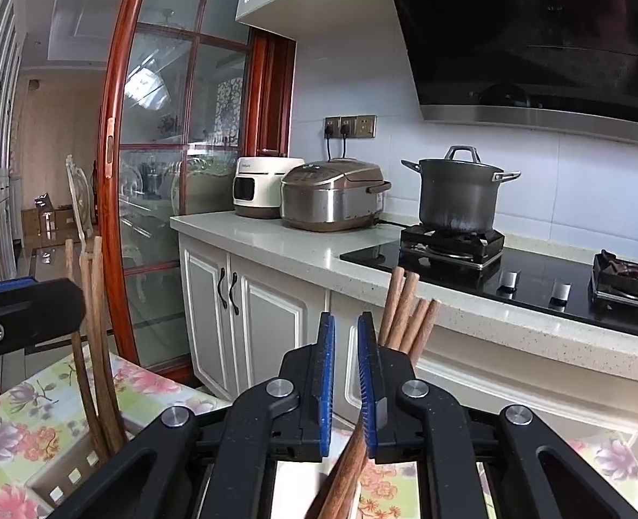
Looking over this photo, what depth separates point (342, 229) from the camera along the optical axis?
1000mm

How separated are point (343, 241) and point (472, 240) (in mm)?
337

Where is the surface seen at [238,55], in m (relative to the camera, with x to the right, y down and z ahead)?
(-0.403, -0.962, 1.349)

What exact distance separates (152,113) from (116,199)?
0.379 meters

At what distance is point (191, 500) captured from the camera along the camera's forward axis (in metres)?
0.057

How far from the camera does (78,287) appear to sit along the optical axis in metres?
0.099

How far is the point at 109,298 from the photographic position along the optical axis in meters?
1.155

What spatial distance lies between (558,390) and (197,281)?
108.4 cm

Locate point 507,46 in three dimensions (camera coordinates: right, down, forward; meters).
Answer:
(0.480, -0.547, 0.629)

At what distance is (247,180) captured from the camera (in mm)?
1155

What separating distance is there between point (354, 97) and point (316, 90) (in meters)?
0.224

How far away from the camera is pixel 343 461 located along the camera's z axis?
12.3 centimetres

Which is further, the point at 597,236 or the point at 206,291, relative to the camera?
the point at 206,291

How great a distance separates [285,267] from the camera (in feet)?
2.411

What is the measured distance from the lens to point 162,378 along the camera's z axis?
0.412 meters

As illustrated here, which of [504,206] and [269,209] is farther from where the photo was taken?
[269,209]

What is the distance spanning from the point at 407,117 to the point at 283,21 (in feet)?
2.260

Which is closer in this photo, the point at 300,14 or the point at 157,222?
the point at 300,14

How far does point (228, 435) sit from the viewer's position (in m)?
0.064

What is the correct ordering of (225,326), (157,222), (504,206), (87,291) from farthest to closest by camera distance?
(157,222) > (225,326) > (504,206) > (87,291)

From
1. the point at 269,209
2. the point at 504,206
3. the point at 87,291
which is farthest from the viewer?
the point at 269,209

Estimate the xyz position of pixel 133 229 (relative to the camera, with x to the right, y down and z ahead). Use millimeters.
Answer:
(-763, -113, 1220)

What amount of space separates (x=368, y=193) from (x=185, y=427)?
1.001m
